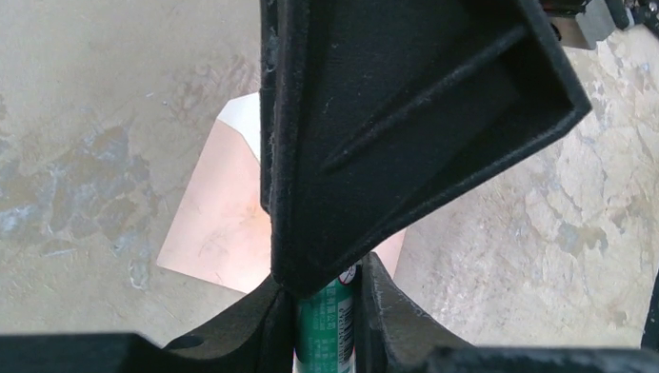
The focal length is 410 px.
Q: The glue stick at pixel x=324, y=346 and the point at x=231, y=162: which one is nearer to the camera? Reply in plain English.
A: Between the glue stick at pixel x=324, y=346 and the point at x=231, y=162, the one closer to the camera is the glue stick at pixel x=324, y=346.
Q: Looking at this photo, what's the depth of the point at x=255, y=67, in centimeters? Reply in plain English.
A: The camera is separated from the point at x=255, y=67 by 32.6cm.
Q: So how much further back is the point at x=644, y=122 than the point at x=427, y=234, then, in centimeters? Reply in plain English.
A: The range offset of the point at x=644, y=122 beyond the point at x=427, y=234 is 4.9cm.
